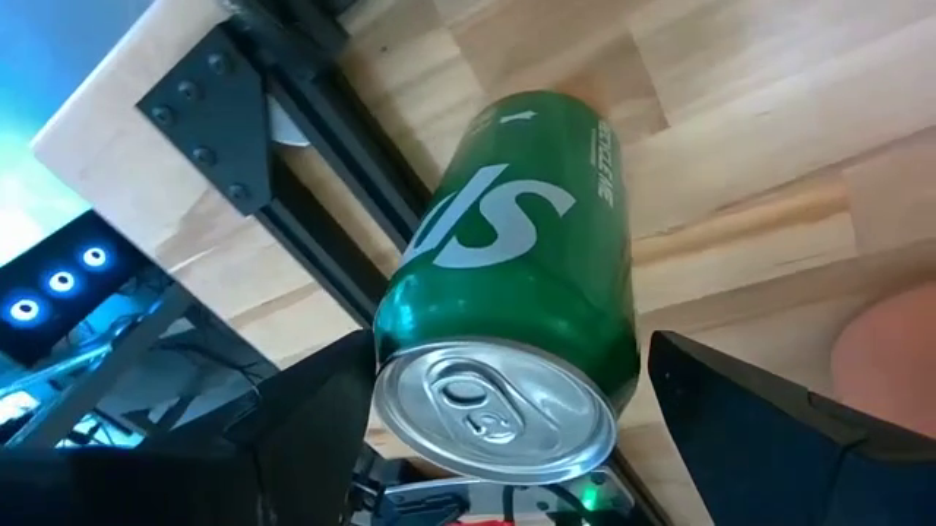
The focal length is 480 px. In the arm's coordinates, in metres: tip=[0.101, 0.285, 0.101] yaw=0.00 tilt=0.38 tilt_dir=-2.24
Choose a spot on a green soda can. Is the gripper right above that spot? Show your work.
Green soda can: at (508, 355)
Where the gripper would land: (515, 350)
Offset right in the picture ≈ 0.001 m
Offset up in the picture ≈ 0.014 m
Picture right, in the arm's axes = (cos(yaw), sin(yaw)) = (cos(0.00), sin(0.00)) = (1.000, 0.000)
Picture up, in the arm's axes = (-sin(yaw), cos(yaw)) = (0.000, 1.000)
Move = offset right × picture right + offset up × picture up = 0.001 × (1.000, 0.000) + 0.014 × (0.000, 1.000) = (0.001, 0.014) m
New position = tip + move = (0.101, 0.285) + (0.001, 0.014) = (0.102, 0.299) m
Distance to move = √(0.001² + 0.014²) = 0.014 m
Lined up (within 0.02 m)? 0.014 < 0.02, so yes
